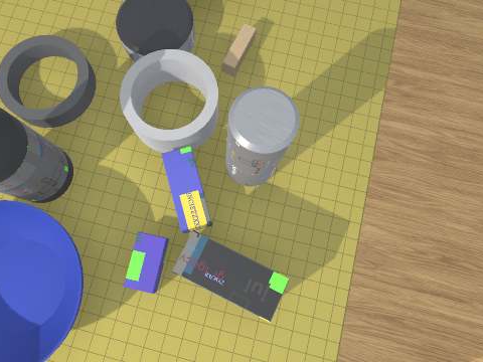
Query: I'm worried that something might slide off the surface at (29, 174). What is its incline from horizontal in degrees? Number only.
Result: 90
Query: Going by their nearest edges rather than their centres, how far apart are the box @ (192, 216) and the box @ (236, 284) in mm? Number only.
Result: 4
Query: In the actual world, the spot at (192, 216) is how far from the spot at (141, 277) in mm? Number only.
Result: 76
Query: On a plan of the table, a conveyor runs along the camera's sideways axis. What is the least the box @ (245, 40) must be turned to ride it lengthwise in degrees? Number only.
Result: 64
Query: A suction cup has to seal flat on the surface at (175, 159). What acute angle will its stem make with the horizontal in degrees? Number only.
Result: 90
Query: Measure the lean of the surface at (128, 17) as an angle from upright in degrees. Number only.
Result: 90
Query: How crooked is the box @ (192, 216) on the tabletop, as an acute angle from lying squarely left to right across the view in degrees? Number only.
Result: 74
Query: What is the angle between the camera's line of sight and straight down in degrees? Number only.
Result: 12
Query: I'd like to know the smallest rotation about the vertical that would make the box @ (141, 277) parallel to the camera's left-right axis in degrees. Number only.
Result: 78
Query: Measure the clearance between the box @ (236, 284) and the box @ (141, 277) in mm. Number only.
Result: 17
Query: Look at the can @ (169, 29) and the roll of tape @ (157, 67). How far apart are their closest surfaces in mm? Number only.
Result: 4
